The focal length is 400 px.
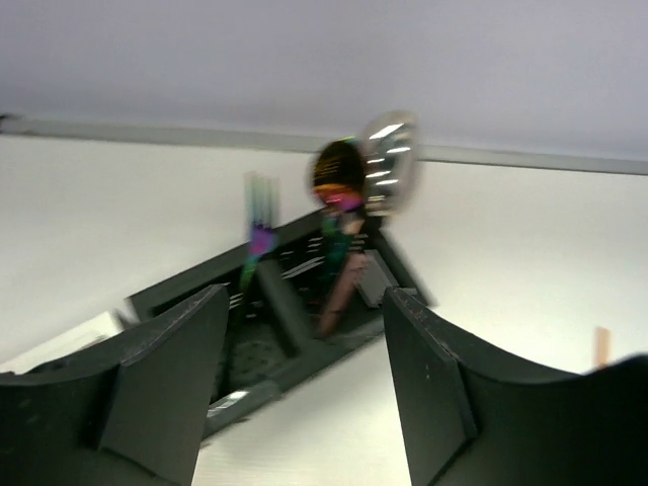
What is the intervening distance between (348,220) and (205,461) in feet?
0.799

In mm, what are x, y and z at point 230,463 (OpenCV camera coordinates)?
(-79, 187, 343)

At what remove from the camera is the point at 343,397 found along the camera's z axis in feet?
1.227

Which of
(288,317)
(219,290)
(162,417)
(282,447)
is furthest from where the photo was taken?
(282,447)

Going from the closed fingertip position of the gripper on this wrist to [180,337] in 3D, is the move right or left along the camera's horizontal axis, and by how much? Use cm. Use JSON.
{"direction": "left", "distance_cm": 3.1}

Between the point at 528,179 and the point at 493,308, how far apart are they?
0.614 feet

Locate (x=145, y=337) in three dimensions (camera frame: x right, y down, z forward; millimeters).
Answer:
(-42, 21, 94)

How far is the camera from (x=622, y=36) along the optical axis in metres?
0.372

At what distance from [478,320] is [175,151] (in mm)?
392

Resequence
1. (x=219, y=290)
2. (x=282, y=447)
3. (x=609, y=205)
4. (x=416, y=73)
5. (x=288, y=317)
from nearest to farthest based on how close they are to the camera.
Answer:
(x=219, y=290)
(x=288, y=317)
(x=282, y=447)
(x=416, y=73)
(x=609, y=205)

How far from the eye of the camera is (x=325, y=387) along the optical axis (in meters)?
0.376

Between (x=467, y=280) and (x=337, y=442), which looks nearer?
(x=337, y=442)

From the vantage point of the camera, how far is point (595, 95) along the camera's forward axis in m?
0.437

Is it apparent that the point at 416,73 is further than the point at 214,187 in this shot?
No

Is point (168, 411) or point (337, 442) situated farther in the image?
point (337, 442)

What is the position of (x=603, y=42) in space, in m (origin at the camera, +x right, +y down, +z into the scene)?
(0.274, -0.200, 0.378)

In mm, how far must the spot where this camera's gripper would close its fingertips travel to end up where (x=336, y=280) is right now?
170

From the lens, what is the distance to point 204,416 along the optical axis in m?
0.125

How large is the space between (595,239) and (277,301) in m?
0.418

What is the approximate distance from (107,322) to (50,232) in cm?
22.4

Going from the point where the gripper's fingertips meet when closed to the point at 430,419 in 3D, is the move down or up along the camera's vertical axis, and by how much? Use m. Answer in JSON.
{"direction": "down", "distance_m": 0.021}

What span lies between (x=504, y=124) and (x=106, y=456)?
0.524 meters

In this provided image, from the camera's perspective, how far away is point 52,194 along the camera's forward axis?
1.405 feet

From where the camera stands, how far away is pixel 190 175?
17.92 inches

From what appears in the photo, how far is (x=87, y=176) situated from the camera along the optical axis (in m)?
0.442

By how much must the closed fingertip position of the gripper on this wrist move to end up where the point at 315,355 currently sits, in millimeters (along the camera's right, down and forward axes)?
(2, 53, 111)

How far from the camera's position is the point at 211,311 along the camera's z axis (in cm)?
13.1
